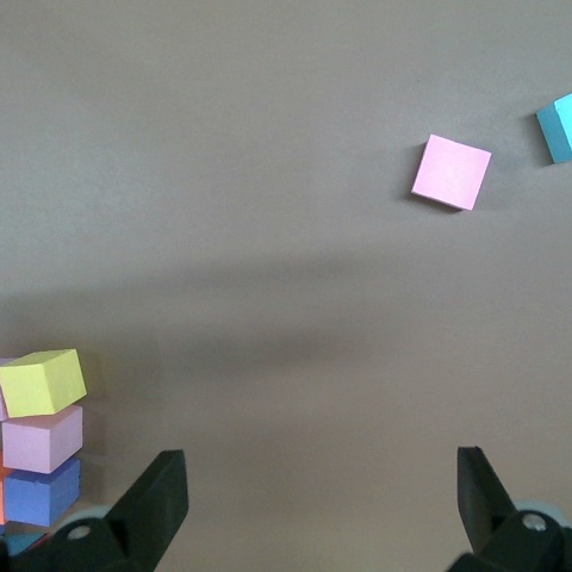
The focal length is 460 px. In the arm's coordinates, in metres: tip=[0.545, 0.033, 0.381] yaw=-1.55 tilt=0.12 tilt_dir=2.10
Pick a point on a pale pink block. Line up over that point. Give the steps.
Pale pink block: pixel (452, 169)
Going straight down, the gripper lands at: (374, 282)
Gap right in the picture ≈ 0.080 m
Gap up in the picture ≈ 0.122 m
Picture right, in the arm's axes = (cos(yaw), sin(yaw)) = (cos(-1.55), sin(-1.55)) = (0.021, -1.000)
Picture up, in the arm's axes = (-sin(yaw), cos(yaw)) = (1.000, 0.021)
Move = gap right × picture right + gap up × picture up = 0.080 × (0.021, -1.000) + 0.122 × (1.000, 0.021) = (0.124, -0.077) m
Target = tip + move = (0.545, 0.033) + (0.124, -0.077) = (0.669, -0.044) m
Distance to move = √(0.124² + (-0.077)²) = 0.146 m
Lined up already (within 0.02 m)? 0.146 ≥ 0.02, so no
